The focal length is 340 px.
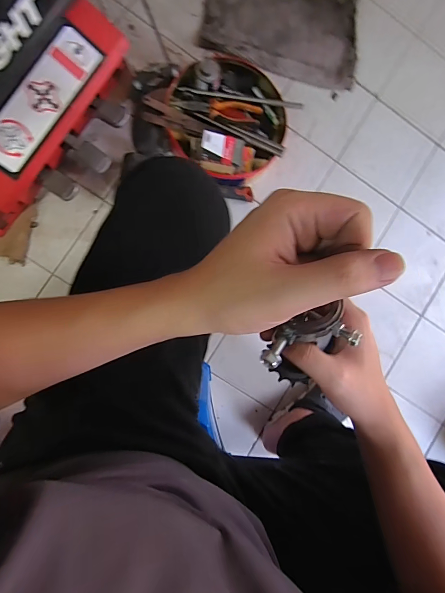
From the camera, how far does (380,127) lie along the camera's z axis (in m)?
0.845

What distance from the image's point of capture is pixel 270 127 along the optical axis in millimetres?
804

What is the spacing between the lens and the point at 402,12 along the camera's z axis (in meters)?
0.822

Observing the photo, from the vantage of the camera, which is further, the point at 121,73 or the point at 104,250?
the point at 121,73

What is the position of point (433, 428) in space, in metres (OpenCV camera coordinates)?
(0.522, 0.326, 0.836)

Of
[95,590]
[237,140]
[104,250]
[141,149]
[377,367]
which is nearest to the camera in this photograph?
[95,590]

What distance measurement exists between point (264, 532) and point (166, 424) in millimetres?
149

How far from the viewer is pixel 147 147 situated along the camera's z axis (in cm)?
78.8

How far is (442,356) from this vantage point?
86.0 centimetres

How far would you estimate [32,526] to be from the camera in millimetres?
155

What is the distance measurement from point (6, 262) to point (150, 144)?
0.407 meters

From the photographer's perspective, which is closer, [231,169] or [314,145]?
[231,169]

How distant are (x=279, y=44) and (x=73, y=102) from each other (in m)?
0.540

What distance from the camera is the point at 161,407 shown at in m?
0.363

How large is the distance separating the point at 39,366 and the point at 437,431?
3.089ft

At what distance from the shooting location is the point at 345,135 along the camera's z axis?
83.7cm

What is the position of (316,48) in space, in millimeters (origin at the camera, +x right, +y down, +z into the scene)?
(227, -594, 824)

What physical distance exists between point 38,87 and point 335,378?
59.5cm

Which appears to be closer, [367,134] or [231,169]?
[231,169]

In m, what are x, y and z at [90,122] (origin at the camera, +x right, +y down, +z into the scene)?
(-0.288, -0.383, 0.766)

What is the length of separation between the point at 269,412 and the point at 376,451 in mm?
540

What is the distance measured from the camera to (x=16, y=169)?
540mm

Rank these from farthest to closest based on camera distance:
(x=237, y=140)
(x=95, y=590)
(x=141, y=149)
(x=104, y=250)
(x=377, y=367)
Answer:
(x=141, y=149) → (x=237, y=140) → (x=104, y=250) → (x=377, y=367) → (x=95, y=590)
